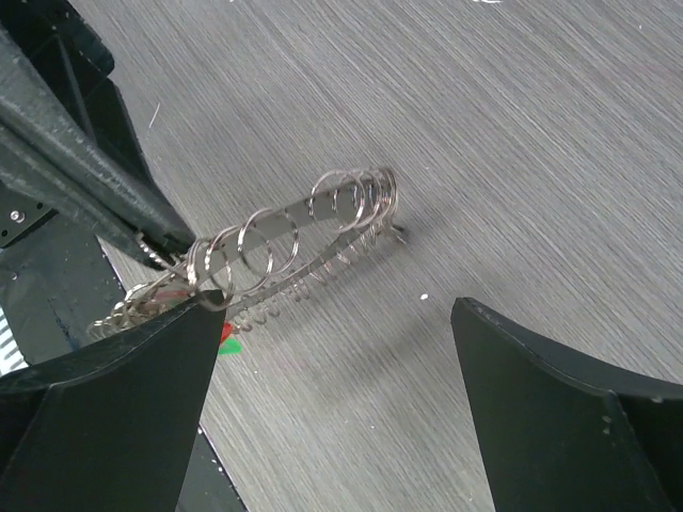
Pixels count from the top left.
* **the point at (x=449, y=181) to the point at (x=139, y=328) depth separation:** 0.198 metres
* **the point at (x=509, y=485) vs the point at (x=281, y=308) farther:** the point at (x=281, y=308)
* **the point at (x=610, y=76) camera range:** 0.298 metres
* **the point at (x=149, y=161) depth:** 0.356 metres
